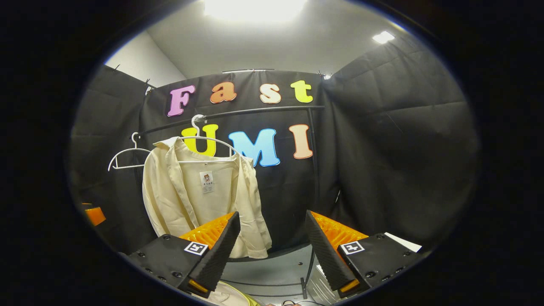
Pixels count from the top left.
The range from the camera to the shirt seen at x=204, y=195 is 45.2cm.
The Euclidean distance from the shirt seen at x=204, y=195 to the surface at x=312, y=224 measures 46.1cm.
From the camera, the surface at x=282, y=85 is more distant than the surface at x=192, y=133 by 15.7cm.
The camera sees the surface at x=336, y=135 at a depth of 105.3cm.
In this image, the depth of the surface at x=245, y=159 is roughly 59.1cm.
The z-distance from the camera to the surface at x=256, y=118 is 104.0cm.
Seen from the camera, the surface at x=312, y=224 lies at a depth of 11.8cm.
